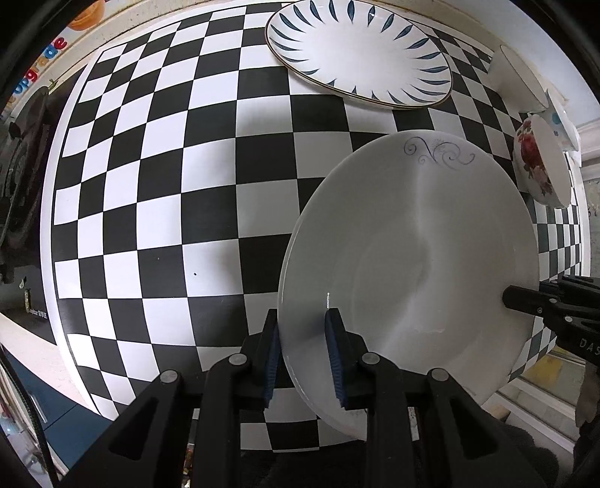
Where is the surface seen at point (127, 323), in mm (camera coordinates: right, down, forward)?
(-172, 69, 173)

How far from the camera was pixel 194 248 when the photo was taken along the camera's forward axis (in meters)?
0.173

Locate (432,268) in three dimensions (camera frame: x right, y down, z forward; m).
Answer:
(0.100, 0.012, 0.156)

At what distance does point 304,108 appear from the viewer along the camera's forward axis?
0.552ft

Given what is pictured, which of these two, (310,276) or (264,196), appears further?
(264,196)

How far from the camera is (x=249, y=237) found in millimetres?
175

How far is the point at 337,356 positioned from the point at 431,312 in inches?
4.44

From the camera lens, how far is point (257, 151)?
0.558 ft

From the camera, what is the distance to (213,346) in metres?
0.178

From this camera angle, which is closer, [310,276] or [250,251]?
[310,276]

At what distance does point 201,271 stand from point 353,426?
0.158m

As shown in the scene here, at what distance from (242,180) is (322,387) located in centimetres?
15.9

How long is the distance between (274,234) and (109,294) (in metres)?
0.181

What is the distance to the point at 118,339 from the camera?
17.3 centimetres

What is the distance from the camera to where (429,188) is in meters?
0.136

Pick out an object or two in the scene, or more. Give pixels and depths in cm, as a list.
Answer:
- checkered table [168,187]: 16.8 cm

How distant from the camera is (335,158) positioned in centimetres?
17.2

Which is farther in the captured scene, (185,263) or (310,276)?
(185,263)
